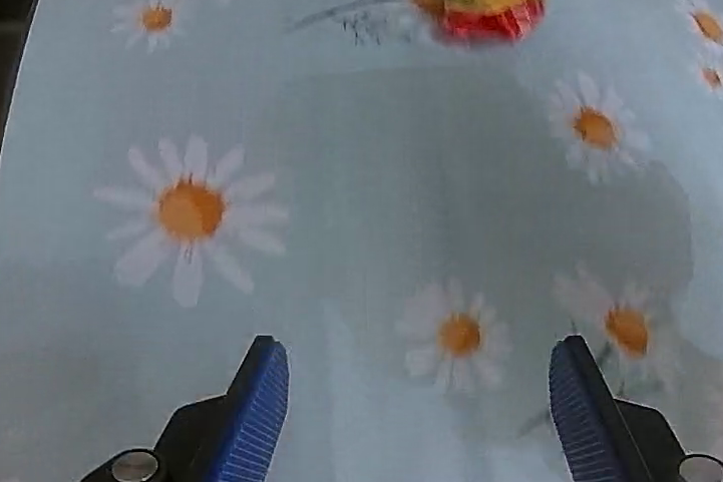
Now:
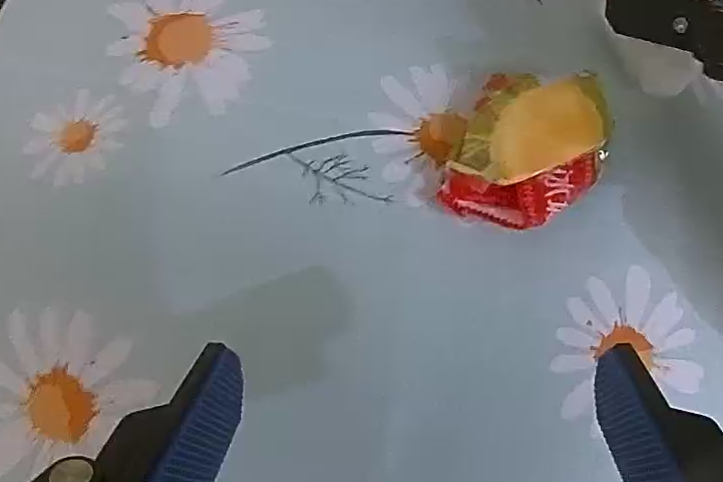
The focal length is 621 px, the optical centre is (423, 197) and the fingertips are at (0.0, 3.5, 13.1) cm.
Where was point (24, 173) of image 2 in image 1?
[118, 47]
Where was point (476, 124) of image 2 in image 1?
out of view
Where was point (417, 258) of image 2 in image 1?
[440, 70]
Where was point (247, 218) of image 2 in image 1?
[312, 57]
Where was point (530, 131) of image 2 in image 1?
out of view
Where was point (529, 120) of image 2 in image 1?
out of view
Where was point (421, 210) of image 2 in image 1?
[432, 43]
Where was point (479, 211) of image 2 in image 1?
[475, 34]
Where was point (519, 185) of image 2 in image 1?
[498, 15]
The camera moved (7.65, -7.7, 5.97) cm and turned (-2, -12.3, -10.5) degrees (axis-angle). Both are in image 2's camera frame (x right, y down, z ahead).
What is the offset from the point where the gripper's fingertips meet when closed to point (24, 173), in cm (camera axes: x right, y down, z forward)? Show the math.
Same point in image 1: (118, 47)
Lens distortion: too large to triangulate
Depth ≈ 18.0 cm
Right of the camera ≈ -13.6 cm
Down from the camera ≈ -0.8 cm
From the fingertips = (right, down, depth) − fingertips = (-13.6, -0.8, 18.0) − (0.0, 3.5, 13.1) = (-13.6, -4.3, 4.9) cm
If I closed now, would that point be between the fingertips? no
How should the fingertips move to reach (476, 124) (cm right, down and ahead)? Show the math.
Same point in image 1: out of view, so can't triangulate
Depth ≈ 20.9 cm
Right of the camera = (x − centre x) × depth / focal length = (476 − 423) × 20.9 / 621 = 1.8 cm
Down from the camera = (y − centre y) × depth / focal length = (124 − 197) × 20.9 / 621 = -2.5 cm
From the fingertips = (right, down, depth) − fingertips = (1.8, -2.5, 20.9) − (0.0, 3.5, 13.1) = (1.8, -6.0, 7.8) cm
If I closed now, would that point be between the fingertips? no
